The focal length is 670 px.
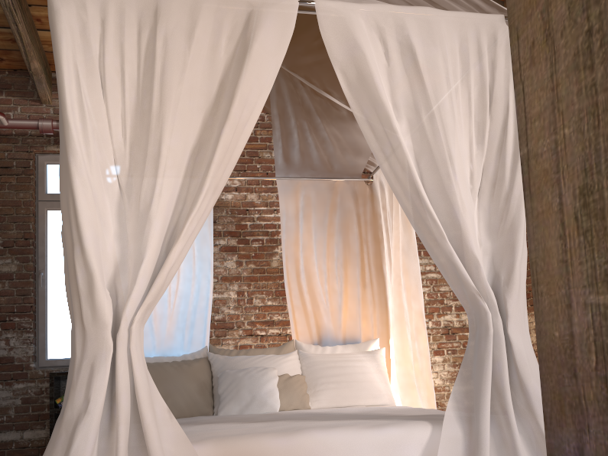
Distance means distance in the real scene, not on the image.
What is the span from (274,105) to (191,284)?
4.20 ft

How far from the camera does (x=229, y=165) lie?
98.0 inches

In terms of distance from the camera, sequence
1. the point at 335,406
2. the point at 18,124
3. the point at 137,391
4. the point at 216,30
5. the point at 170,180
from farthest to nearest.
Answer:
the point at 18,124 → the point at 335,406 → the point at 216,30 → the point at 170,180 → the point at 137,391

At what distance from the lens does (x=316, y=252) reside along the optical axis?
4730 mm

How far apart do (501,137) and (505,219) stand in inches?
13.2

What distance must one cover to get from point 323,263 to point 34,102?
9.70 feet

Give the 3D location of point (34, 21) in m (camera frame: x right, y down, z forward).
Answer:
(-1.99, -1.50, 5.27)

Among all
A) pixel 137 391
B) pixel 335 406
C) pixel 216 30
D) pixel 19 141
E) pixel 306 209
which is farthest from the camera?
pixel 19 141

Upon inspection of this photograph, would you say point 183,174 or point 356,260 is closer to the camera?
point 183,174

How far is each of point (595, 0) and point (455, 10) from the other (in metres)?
2.24

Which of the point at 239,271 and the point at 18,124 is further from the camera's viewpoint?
the point at 239,271

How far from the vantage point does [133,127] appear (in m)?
2.44

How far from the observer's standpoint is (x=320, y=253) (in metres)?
4.74

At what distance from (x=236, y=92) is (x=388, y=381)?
8.29ft

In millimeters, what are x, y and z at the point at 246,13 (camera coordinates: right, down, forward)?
(-210, -778, 2570)

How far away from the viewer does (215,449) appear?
234 centimetres

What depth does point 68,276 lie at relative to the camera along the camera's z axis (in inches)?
92.2

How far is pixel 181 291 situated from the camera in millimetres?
4464

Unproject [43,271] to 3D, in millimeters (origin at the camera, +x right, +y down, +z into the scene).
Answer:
(-2135, 368, 5666)

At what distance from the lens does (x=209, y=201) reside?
2.42m

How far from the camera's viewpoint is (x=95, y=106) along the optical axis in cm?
239

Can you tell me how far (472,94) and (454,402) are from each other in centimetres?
121

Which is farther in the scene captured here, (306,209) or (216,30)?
(306,209)
